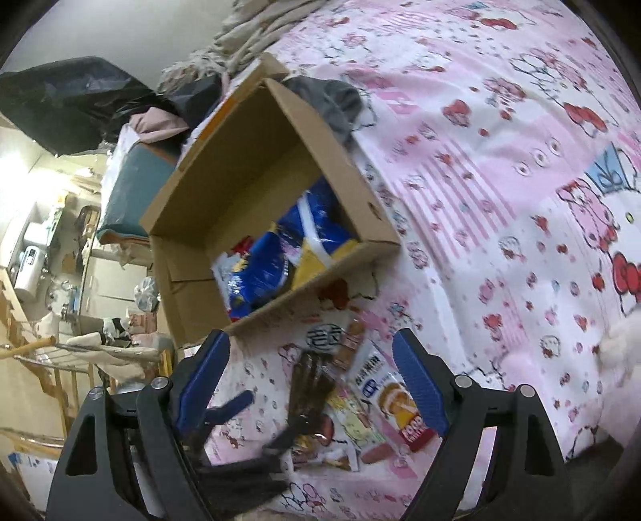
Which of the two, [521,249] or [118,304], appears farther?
[118,304]

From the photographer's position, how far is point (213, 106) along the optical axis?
2.353ft

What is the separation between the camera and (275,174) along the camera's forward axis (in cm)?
29.7

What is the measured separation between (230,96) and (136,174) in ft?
1.75

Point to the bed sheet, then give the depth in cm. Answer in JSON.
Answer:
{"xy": [481, 200], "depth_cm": 15.9}

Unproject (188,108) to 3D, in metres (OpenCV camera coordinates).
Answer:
(-0.451, -0.583, 0.690)

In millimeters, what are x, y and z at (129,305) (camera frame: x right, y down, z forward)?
(-1883, 399, 2048)

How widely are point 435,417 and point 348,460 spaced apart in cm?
18.0

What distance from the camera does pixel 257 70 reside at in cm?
28.8

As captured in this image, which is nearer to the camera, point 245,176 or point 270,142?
point 270,142

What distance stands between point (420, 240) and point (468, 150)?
0.10 meters

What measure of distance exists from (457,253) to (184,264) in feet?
1.15

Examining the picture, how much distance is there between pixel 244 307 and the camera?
0.692ft

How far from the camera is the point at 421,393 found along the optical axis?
3.01 inches

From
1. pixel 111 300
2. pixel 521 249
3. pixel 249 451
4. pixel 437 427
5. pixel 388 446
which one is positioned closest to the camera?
pixel 437 427

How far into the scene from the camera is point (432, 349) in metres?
0.17

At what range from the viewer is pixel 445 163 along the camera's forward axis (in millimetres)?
186

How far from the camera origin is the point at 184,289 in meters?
0.32
